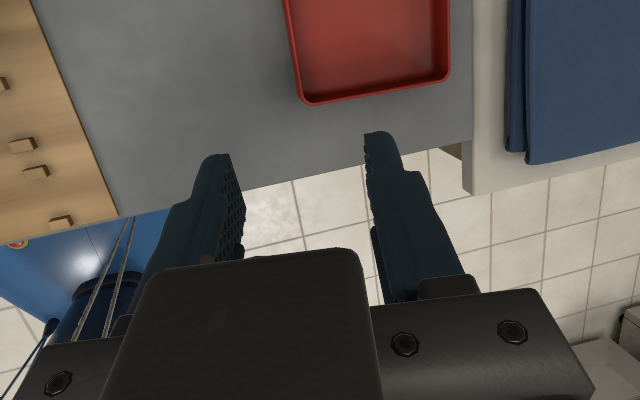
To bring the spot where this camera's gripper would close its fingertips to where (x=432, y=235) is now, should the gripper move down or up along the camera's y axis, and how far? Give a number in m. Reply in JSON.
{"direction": "down", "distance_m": 0.020}

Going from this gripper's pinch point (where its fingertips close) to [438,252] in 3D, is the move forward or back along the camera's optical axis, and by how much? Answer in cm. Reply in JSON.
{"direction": "back", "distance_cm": 6.3}

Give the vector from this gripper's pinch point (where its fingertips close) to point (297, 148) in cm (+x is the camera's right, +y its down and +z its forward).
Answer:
(-1.3, -3.7, 20.8)

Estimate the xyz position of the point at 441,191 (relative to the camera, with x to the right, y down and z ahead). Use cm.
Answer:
(41.9, -2.9, 136.8)

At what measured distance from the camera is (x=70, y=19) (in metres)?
0.295

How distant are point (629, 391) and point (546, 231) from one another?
2.273 feet

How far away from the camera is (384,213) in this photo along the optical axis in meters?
0.110

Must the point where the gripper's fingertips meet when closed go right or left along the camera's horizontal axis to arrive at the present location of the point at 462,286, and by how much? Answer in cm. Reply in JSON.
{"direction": "right", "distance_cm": 3.8}

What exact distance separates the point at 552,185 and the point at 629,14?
4.008 feet

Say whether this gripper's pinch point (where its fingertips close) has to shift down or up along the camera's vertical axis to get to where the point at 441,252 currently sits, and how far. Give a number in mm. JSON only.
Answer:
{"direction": "down", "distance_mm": 23}

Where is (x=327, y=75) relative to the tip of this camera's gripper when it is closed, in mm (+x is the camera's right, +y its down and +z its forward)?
(14, -97, 184)

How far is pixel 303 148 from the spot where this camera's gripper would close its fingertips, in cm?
21.2

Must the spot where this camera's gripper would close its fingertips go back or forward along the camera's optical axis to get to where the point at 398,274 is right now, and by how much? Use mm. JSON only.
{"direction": "back", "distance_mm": 65}

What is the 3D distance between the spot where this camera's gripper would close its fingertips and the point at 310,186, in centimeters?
111.1

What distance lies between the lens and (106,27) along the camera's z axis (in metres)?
0.301

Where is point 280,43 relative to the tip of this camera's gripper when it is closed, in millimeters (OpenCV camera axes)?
(-25, -119, 171)

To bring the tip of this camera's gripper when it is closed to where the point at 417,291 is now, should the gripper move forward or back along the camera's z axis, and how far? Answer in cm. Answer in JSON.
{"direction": "back", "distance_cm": 6.9}

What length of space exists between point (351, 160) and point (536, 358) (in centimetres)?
32.4

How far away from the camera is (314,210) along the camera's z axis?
1.302 metres

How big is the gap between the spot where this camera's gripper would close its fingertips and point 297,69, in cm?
17.8
